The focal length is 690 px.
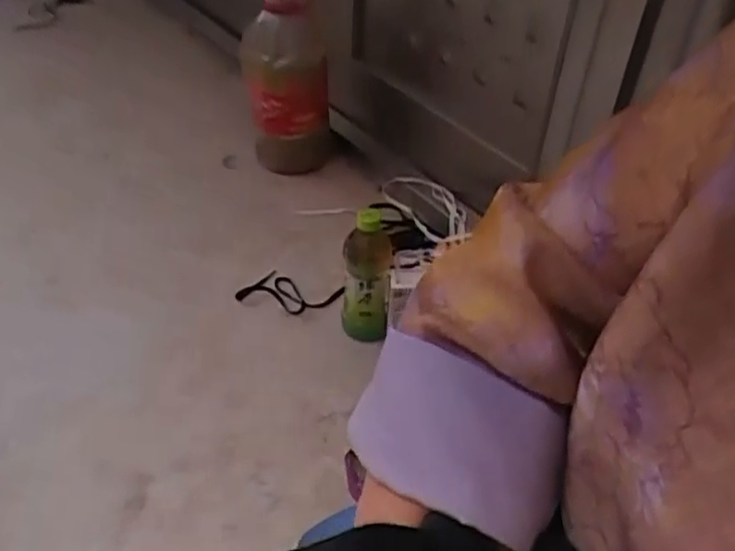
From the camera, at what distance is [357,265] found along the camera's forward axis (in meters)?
0.97

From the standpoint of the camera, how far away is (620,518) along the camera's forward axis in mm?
260

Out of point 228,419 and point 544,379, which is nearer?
point 544,379

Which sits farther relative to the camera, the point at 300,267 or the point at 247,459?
the point at 300,267

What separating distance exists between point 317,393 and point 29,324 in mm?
568

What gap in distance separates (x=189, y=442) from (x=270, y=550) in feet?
0.62

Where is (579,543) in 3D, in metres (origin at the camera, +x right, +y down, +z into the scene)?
(0.087, 0.110, 0.286)

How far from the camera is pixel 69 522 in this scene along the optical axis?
2.695 feet

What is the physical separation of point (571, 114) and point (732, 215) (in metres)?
0.53

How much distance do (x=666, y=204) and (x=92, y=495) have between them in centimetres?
80.3

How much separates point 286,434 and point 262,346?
0.18 metres

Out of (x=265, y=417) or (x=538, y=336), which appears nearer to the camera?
(x=538, y=336)

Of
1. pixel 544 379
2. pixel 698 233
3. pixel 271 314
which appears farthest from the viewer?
pixel 271 314

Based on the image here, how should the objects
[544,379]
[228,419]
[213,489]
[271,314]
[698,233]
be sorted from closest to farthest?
1. [698,233]
2. [544,379]
3. [213,489]
4. [228,419]
5. [271,314]

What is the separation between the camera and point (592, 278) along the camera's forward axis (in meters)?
0.27

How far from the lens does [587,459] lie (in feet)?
0.88

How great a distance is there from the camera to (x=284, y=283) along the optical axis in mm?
1179

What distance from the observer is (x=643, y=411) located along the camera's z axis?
243mm

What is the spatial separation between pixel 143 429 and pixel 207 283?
0.969ft

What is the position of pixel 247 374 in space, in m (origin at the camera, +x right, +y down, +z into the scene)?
(-0.182, 0.150, 1.051)

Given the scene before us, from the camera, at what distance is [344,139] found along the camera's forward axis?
5.970 ft

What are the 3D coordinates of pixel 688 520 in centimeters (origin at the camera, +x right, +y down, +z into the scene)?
(10.4, 8.0, 22.6)

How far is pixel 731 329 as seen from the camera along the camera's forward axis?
22.0 cm
